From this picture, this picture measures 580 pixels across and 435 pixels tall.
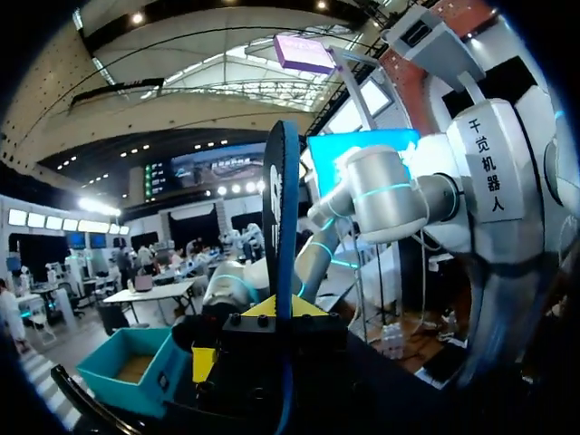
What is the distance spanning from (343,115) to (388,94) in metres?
1.21

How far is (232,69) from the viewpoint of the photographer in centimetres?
420.7

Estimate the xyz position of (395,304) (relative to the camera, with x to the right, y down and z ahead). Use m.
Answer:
(1.173, 0.898, 1.725)

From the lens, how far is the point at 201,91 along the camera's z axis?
4.58 m

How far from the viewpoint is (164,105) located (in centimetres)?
415.2

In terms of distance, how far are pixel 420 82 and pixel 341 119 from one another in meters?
1.95

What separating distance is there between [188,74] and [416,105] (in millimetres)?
5785

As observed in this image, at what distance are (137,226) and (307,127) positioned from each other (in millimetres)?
6970

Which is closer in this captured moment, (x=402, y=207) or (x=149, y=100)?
(x=402, y=207)

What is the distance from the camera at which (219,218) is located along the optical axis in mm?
6291

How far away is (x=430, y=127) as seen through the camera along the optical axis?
1535 millimetres

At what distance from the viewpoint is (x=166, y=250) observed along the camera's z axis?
4.91 metres

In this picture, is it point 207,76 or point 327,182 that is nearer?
point 327,182

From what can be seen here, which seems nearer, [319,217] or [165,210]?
[319,217]

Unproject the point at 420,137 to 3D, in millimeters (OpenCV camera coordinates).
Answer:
(1152, -741, 1266)

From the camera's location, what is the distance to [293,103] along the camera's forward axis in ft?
17.66

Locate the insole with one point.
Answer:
(280, 207)

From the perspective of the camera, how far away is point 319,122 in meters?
5.02
